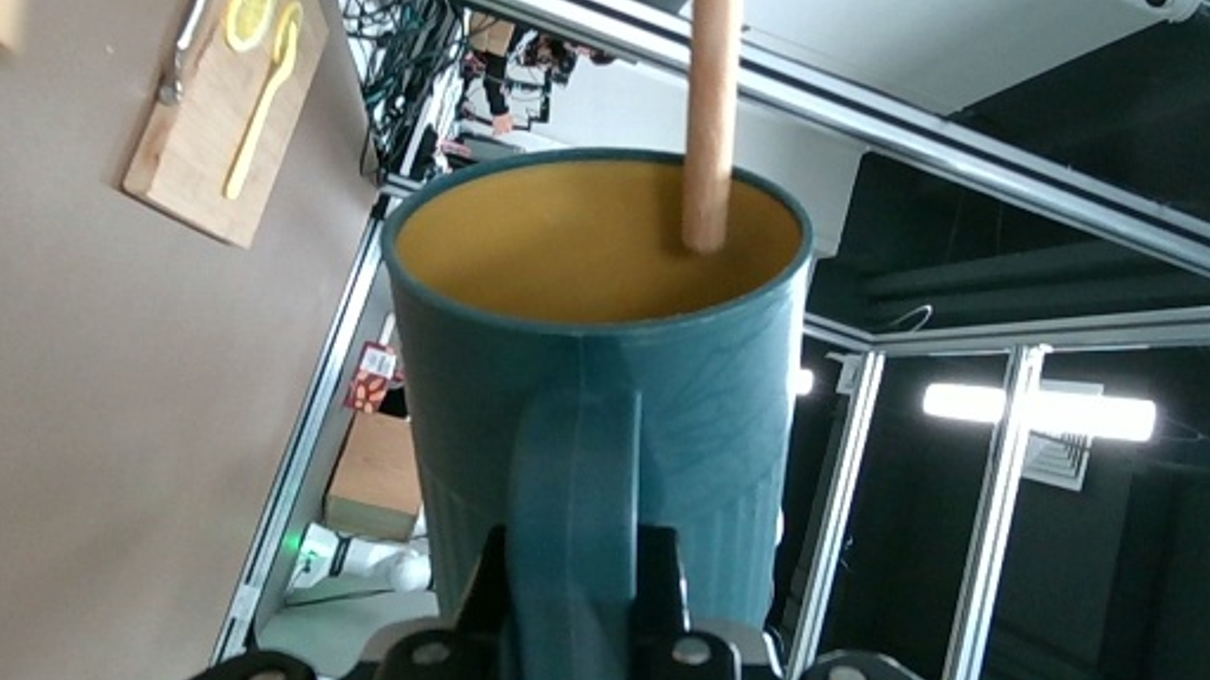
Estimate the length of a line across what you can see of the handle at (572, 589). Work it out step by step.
True size ≈ 1.7 cm
Endpoints: (513, 588), (634, 591)
Apparent size = sqrt((634 - 513)^2 + (591 - 588)^2) = 121 px
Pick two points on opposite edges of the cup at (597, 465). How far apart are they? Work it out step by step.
True size ≈ 6.9 cm
Endpoints: (423, 492), (788, 436)
Apparent size = sqrt((788 - 423)^2 + (492 - 436)^2) = 369 px
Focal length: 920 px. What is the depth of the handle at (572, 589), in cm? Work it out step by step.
Depth = focal length * true size / apparent size = 920 * 1.7 / 121 = 12.9 cm
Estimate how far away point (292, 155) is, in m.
1.03
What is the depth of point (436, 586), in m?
0.19
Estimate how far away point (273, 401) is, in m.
1.45
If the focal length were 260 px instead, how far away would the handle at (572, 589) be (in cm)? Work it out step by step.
Depth = focal length * true size / apparent size = 260 * 1.7 / 121 = 3.7 cm
